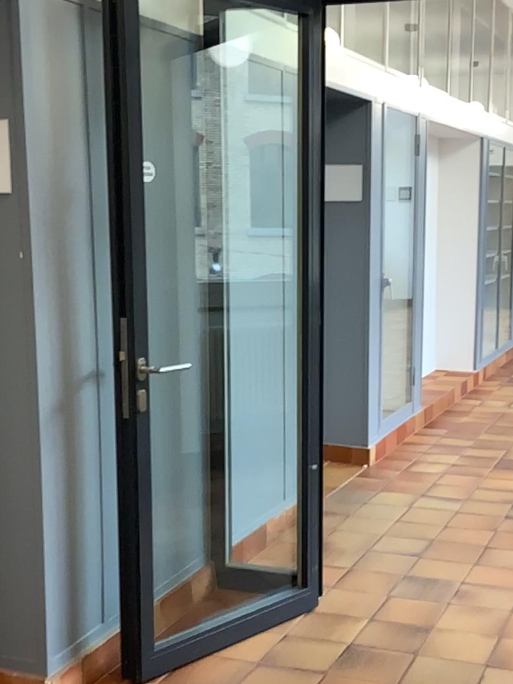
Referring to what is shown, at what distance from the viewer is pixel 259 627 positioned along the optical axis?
3.85 metres

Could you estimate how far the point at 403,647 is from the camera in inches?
145

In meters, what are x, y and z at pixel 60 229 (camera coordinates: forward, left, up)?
(3.27, 0.59, 0.34)

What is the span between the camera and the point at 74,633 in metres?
3.42

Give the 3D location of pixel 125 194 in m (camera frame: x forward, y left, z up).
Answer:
(3.29, 0.40, 0.45)

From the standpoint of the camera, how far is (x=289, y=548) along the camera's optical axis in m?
4.60

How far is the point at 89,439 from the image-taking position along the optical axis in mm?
3387

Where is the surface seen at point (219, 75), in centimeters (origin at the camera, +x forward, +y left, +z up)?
(414, 14, 103)

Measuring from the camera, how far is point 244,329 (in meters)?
4.37

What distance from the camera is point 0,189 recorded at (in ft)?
10.6

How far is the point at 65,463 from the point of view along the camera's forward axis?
3.35m

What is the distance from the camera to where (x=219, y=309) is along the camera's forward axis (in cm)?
423
